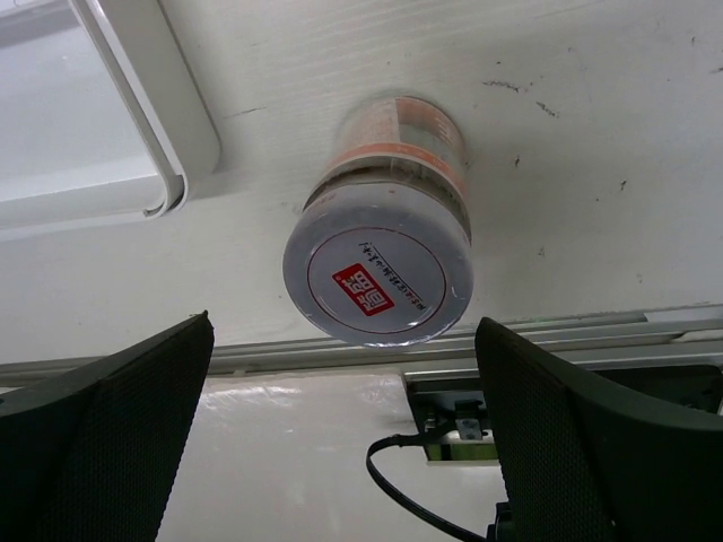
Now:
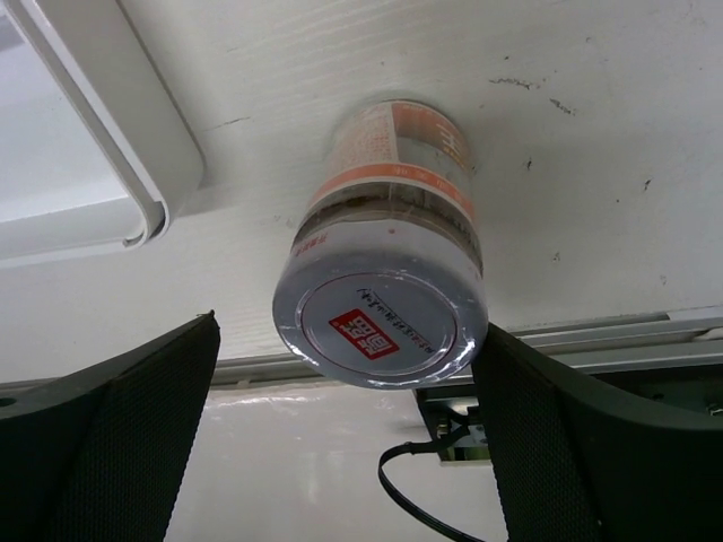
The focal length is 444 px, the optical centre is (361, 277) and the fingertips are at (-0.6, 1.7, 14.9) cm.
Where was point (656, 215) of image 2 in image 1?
[632, 214]
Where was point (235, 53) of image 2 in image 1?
[257, 48]
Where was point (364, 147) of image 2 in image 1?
[370, 131]
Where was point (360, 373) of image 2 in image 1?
[357, 330]
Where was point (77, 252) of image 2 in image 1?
[100, 219]
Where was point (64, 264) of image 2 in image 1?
[79, 242]
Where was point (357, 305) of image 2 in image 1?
[359, 259]
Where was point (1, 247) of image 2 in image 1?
[26, 216]
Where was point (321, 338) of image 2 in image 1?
[324, 293]
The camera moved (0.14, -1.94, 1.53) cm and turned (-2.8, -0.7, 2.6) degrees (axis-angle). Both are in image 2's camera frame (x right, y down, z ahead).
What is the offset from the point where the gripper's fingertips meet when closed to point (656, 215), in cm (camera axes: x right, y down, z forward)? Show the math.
Match in image 1: (632, 214)
Lens distortion: small
Without the rotation = (632, 214) rotated by (2.8, 0.7, -2.6) degrees = (638, 179)
Shift in y = 179 − 215 = -36 px
Pixels from centre = 179 − 277 = -98 px
Depth = (focal length × move down − pixels from centre × move ahead) ÷ shift = (444 × (-1.94) − (-98) × 1.53) ÷ (-36) = (-861.36 − (-149.94)) ÷ (-36) = -711.42 ÷ (-36) = 19.8 cm
Right of the camera = (x − centre x) × depth ÷ focal length = (656 − 361) × 19.8 ÷ 444 = 13.2 cm
Down from the camera = (y − centre y) × depth ÷ focal length = (215 − 277) × 19.8 ÷ 444 = -2.8 cm
Offset = (right, down, depth) − fingertips = (13.2, -2.8, 19.8) − (-0.6, 1.7, 14.9) = (13.8, -4.5, 4.9) cm
Between the fingers? no
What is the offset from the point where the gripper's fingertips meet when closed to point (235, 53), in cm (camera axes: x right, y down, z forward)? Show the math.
Match in image 1: (257, 48)
Lens distortion: small
Without the rotation = (257, 48) rotated by (2.8, 0.7, -2.6) degrees = (249, 26)
Shift in y = 26 − 53 = -27 px
Pixels from centre = 26 − 277 = -251 px
Depth = (focal length × move down − pixels from centre × move ahead) ÷ shift = (444 × (-1.94) − (-251) × 1.53) ÷ (-27) = (-861.36 − (-384.03)) ÷ (-27) = -477.33 ÷ (-27) = 17.7 cm
Right of the camera = (x − centre x) × depth ÷ focal length = (235 − 361) × 17.7 ÷ 444 = -5.0 cm
Down from the camera = (y − centre y) × depth ÷ focal length = (53 − 277) × 17.7 ÷ 444 = -8.9 cm
Offset = (right, down, depth) − fingertips = (-5.0, -8.9, 17.7) − (-0.6, 1.7, 14.9) = (-4.4, -10.6, 2.8) cm
Between the fingers? no
